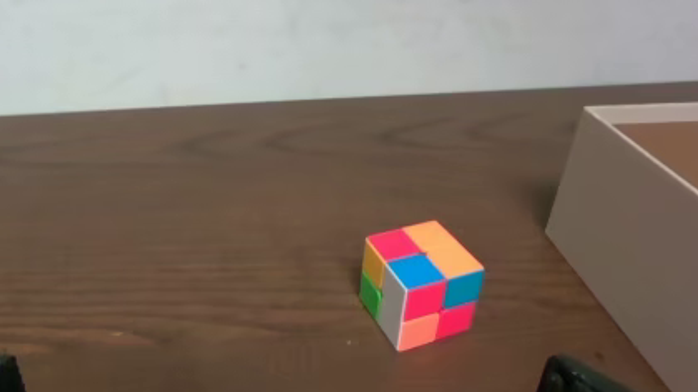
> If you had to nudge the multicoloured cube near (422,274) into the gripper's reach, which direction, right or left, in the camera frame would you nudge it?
Left.
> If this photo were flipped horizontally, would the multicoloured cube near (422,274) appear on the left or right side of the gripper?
Left.
